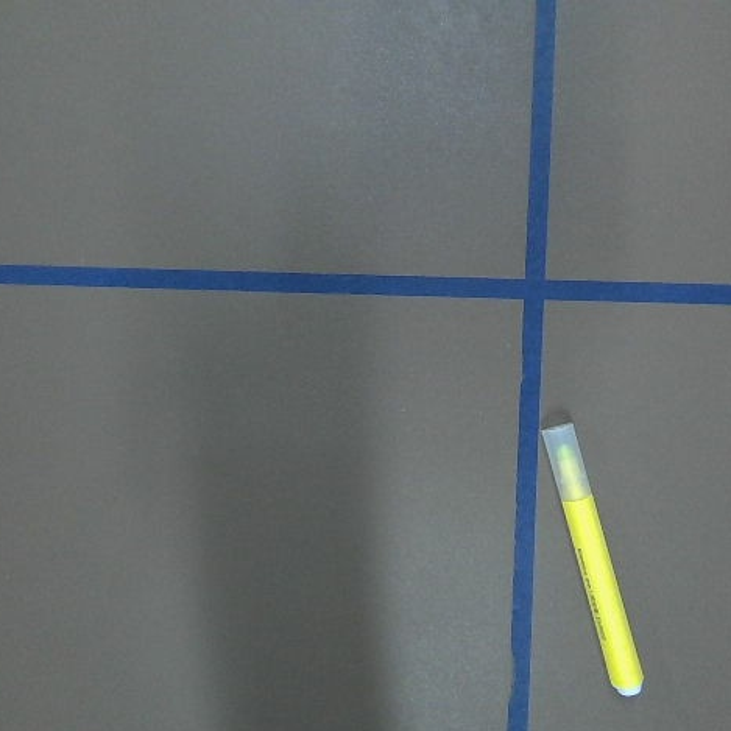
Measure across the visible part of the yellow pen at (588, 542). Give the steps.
Actual size ≈ 13.7 cm
Edge pixels: (557, 426), (631, 696)
Size in pixels = √((631 − 557)² + (696 − 426)²) = 280 px
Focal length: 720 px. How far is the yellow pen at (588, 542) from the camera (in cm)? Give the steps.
Depth = focal length × actual size ÷ size in pixels = 720 × 13.7 ÷ 280 = 35.2 cm
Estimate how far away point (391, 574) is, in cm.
36.7
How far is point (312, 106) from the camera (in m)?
0.36
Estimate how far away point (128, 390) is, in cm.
37.2
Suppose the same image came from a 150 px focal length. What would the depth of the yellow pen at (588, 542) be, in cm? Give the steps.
Depth = focal length × actual size ÷ size in pixels = 150 × 13.7 ÷ 280 = 7.3 cm
